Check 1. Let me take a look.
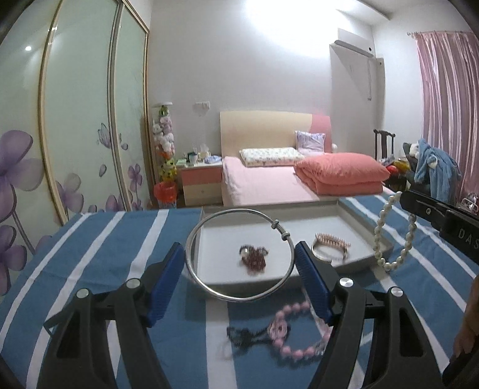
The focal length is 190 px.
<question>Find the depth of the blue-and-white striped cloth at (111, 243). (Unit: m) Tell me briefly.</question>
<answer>0.32 m, roughly.</answer>
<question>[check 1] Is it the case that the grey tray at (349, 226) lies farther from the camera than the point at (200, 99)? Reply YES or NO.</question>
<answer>NO</answer>
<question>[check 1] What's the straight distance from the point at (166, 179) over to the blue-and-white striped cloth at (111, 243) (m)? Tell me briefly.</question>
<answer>It comes to 1.87 m.</answer>
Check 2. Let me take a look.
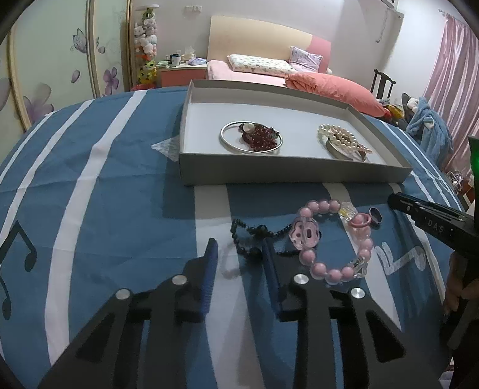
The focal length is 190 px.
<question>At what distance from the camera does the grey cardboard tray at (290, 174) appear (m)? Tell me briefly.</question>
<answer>That's 0.17 m.</answer>
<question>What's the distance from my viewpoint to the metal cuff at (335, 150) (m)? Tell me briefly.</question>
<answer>I'd estimate 0.22 m.</answer>
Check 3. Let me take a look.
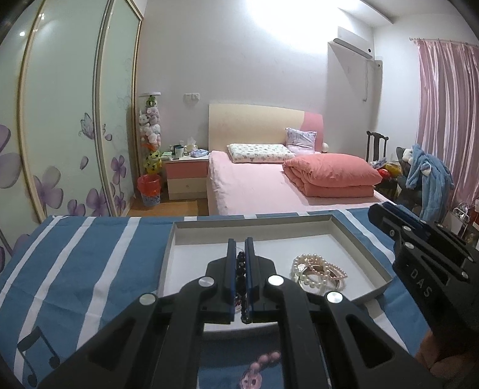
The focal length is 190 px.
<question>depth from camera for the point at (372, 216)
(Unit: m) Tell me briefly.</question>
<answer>The depth is 0.14 m.</answer>
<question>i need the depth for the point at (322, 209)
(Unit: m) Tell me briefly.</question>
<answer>I'd estimate 1.11 m.</answer>
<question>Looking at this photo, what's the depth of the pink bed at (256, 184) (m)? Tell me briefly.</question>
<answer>1.38 m, roughly.</answer>
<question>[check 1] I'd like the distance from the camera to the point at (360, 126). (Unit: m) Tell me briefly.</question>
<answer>That's 2.39 m.</answer>
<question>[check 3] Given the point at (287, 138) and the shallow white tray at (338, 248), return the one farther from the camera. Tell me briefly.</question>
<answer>It's the point at (287, 138).</answer>
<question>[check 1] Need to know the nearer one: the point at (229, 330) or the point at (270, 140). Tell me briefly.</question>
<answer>The point at (229, 330) is closer to the camera.</answer>
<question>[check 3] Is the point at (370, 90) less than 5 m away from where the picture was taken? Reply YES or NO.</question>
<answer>YES</answer>
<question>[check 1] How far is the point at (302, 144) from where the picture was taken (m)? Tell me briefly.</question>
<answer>The point at (302, 144) sits about 2.19 m away.</answer>
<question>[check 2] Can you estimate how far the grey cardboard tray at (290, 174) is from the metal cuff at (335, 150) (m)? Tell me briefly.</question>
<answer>Around 0.10 m.</answer>
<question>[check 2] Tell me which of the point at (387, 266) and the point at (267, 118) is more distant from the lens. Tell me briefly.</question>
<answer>The point at (267, 118), it's more distant.</answer>
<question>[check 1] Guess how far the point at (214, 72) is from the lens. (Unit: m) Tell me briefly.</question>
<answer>Its depth is about 1.91 m.</answer>
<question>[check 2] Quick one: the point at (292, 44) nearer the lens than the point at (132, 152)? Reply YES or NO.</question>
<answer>NO</answer>
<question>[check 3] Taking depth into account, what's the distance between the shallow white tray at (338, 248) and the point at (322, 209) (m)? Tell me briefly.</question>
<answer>I get 0.86 m.</answer>
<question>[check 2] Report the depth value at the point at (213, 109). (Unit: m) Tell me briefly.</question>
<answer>Depth: 0.26 m.</answer>
